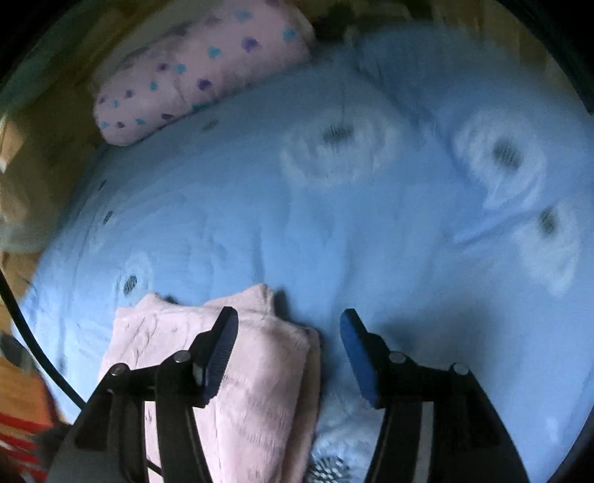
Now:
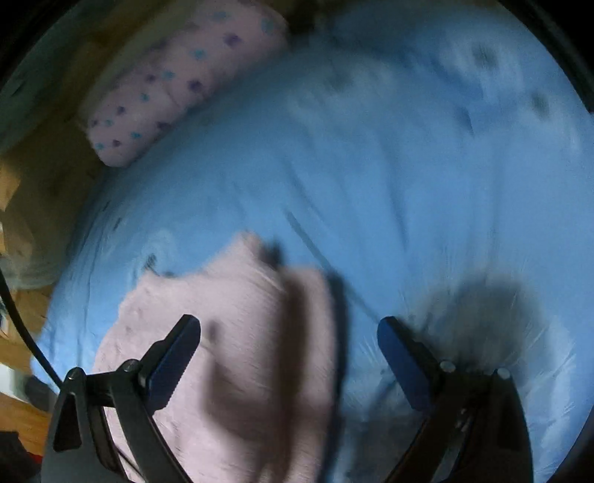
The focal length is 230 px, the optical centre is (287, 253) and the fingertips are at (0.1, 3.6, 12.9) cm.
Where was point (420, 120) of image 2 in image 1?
[401, 214]
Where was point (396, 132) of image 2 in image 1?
[371, 218]
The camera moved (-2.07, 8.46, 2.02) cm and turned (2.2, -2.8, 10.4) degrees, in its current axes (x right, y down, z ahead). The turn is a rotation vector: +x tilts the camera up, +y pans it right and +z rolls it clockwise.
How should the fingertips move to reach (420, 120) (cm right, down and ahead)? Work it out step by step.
In image 1: (401, 214)
Lens distortion: too large to triangulate
Depth ≈ 17.1 cm
Right of the camera ≈ 13.3 cm
Down from the camera ≈ -13.2 cm
From the fingertips = (right, down, depth) − fingertips = (13.3, -13.2, 17.1) − (0.1, 3.6, 12.9) = (13.2, -16.8, 4.2) cm
Between the fingers? no
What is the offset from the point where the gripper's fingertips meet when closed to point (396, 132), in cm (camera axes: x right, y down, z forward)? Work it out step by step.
In image 1: (371, 218)
Lens distortion: too large to triangulate
Depth ≈ 18.0 cm
Right of the camera ≈ 10.5 cm
Down from the camera ≈ -11.7 cm
From the fingertips = (right, down, depth) − fingertips = (10.5, -11.7, 18.0) − (0.1, 3.6, 12.9) = (10.4, -15.3, 5.1) cm
Between the fingers? no
